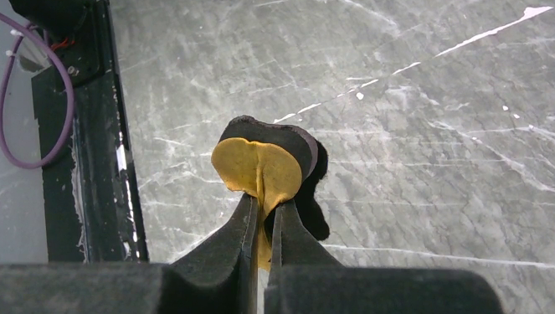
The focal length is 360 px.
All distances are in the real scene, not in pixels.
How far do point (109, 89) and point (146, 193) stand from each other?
0.149 metres

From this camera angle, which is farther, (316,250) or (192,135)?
(192,135)

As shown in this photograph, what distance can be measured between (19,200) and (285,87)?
357 mm

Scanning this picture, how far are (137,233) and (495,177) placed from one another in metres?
0.344

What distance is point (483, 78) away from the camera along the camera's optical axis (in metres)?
0.309

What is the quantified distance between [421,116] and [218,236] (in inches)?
10.64

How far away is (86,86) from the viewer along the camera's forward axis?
460mm

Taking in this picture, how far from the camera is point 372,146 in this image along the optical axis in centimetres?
32.7

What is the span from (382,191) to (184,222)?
198mm

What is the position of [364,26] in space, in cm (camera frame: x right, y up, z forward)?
(8.6, 12.9, 35.8)

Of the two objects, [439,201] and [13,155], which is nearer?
[439,201]

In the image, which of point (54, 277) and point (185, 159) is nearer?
point (54, 277)

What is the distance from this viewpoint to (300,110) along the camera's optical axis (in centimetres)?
35.8

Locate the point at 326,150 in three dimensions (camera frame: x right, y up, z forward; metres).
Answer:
(0.046, 0.006, 0.340)

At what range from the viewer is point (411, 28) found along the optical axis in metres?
0.341

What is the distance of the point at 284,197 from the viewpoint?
13.0 cm

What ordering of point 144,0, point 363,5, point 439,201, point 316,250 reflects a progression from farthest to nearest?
point 144,0, point 363,5, point 439,201, point 316,250

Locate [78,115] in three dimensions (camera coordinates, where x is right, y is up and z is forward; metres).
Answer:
(-0.246, 0.051, 0.451)

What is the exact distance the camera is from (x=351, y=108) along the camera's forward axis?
1.121 ft

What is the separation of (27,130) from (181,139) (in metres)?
0.233

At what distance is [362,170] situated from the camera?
32.4 cm

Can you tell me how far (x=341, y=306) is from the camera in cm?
3.1

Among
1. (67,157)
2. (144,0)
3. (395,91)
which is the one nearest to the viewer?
(395,91)
